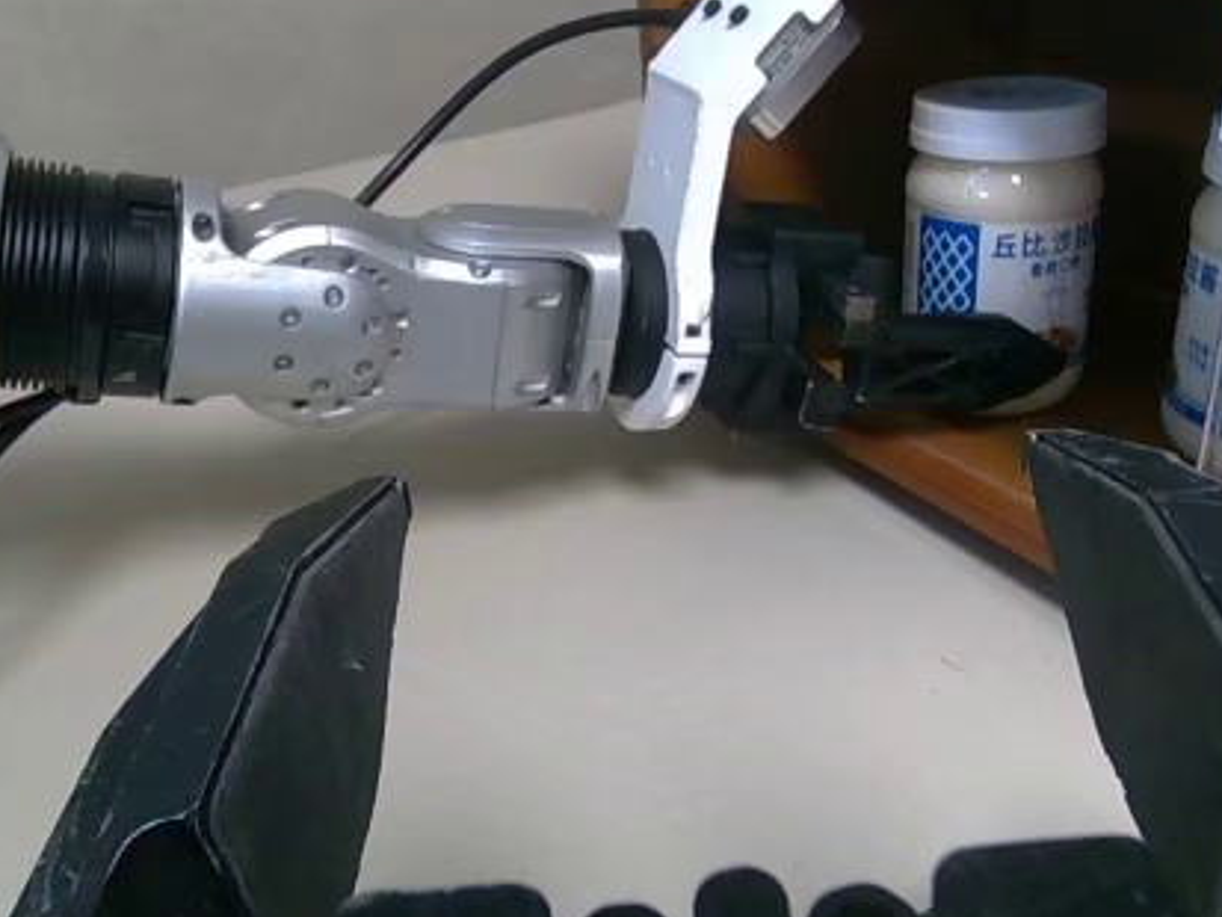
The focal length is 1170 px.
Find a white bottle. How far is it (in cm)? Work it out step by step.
Position in the image: (1004, 176)
Edge pixels: (907, 239), (1093, 248)
Apparent size = √((1093 − 907)² + (248 − 239)²) = 186 px
Physical size ≈ 4.8 cm
Depth = focal length × physical size ÷ apparent size = 1170 × 4.8 ÷ 186 = 30.2 cm
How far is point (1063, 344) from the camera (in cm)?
32.2
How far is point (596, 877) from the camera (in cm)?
21.0
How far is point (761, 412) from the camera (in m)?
0.310
